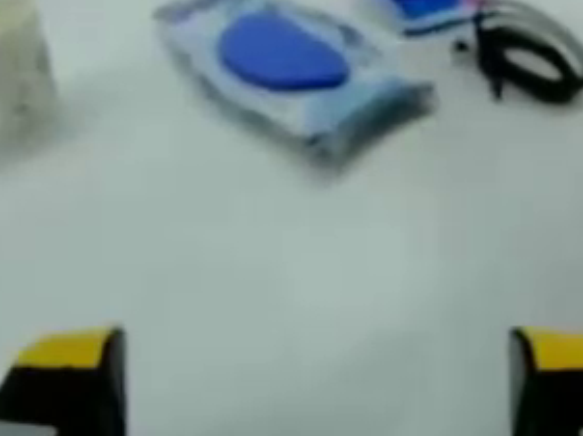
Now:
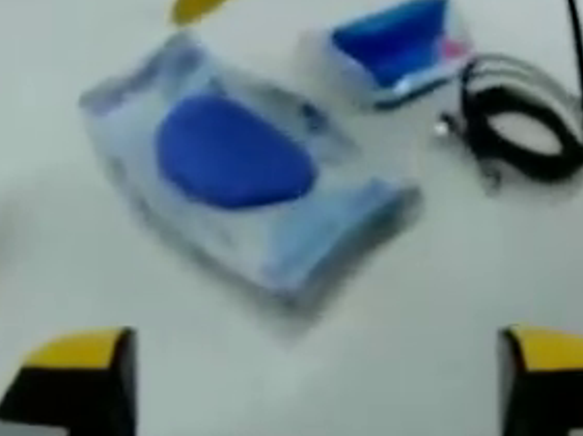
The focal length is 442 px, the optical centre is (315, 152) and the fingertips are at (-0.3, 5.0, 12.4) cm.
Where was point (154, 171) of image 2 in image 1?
[216, 63]
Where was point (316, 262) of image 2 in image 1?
[347, 121]
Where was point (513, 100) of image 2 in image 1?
[523, 40]
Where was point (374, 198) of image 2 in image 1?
[397, 87]
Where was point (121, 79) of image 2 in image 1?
[189, 0]
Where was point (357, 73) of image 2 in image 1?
[389, 5]
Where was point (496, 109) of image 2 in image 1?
[508, 44]
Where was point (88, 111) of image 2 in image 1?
[160, 21]
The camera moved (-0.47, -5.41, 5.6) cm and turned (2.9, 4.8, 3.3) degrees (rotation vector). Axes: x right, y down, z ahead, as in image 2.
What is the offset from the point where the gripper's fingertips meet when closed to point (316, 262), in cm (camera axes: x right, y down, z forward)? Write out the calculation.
Match in image 1: (347, 121)
Lens distortion: small
Corrected for the turn = (347, 121) rotated by (-2.9, -4.8, -3.3) degrees = (309, 143)
Parallax in y = 143 - 262 = -119 px
Pixels from centre = 143 - 152 = -9 px
Depth = (focal length × move down - pixels from centre × move ahead) / parallax = (442 × (-5.41) - (-9) × 5.6) / (-119) = (-2391.22 - (-50.4)) / (-119) = -2340.82 / (-119) = 19.7 cm
Right of the camera = (x - centre x) × depth / focal length = (316 - 315) × 19.7 / 442 = 0.0 cm
Down from the camera = (y - centre y) × depth / focal length = (262 - 152) × 19.7 / 442 = 4.9 cm
From the fingertips = (right, down, depth) - fingertips = (0.0, 4.9, 19.7) - (-0.3, 5.0, 12.4) = (0.3, -0.1, 7.3) cm
Would the fingertips close on that exact spot? no
